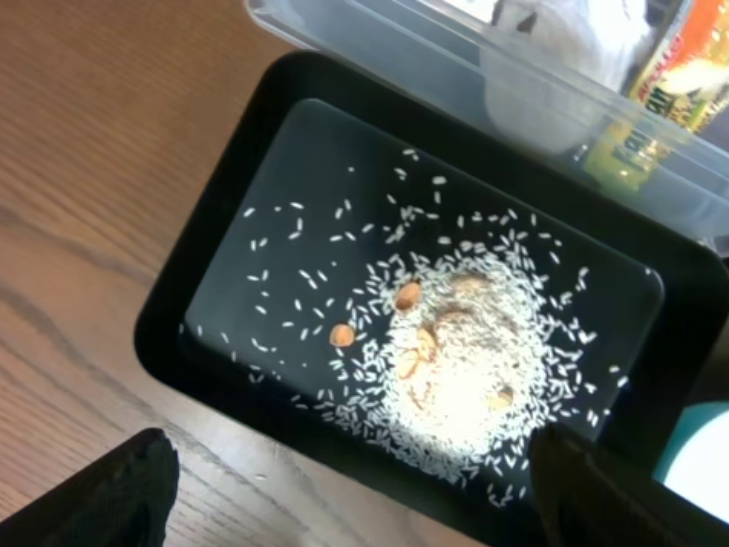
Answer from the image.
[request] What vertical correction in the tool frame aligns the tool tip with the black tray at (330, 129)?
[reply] 22 millimetres up.
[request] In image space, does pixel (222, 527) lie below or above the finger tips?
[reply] Below.
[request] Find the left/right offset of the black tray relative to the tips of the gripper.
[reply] 11 millimetres to the left.
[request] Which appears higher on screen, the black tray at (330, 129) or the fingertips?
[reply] The black tray at (330, 129).
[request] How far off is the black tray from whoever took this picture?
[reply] 291 millimetres.
